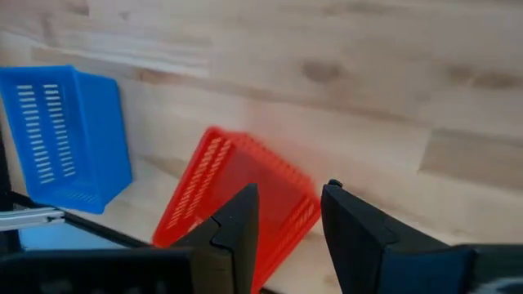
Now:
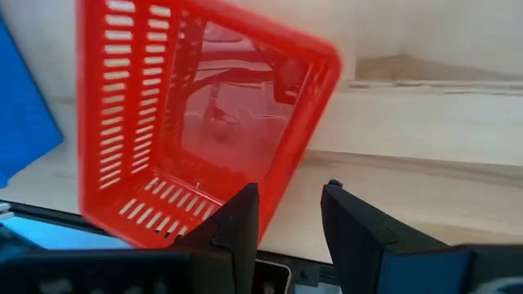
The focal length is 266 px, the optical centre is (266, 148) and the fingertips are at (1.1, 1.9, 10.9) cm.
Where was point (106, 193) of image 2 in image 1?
[169, 233]
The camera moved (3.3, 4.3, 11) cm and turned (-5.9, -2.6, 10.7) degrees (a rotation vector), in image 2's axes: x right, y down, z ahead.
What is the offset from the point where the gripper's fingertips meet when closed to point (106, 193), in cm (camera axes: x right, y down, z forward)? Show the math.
Match in image 1: (169, 233)
Lens distortion: small
With the camera's turn undone = (169, 233) rotated by (5.9, 2.6, -10.7) degrees = (199, 217)
Disparity in x = 199 − 106 = 93 px
Pixels from centre = 199 − 266 = -67 px
Depth = (focal length × move right − pixels from centre × move ahead) ÷ disparity = (266 × 3.3 − (-67) × 11) ÷ 93 = (877.8 − (-737)) ÷ 93 = 1614.8 ÷ 93 = 17.4 cm
Right of the camera = (x − centre x) × depth ÷ focal length = (106 − 266) × 17.4 ÷ 266 = -10.5 cm
Down from the camera = (y − centre y) × depth ÷ focal length = (193 − 148) × 17.4 ÷ 266 = 2.9 cm
From the fingertips = (right, down, depth) − fingertips = (-10.5, 2.9, 17.4) − (1.1, 1.9, 10.9) = (-11.6, 1.0, 6.5) cm
Between the fingers? no
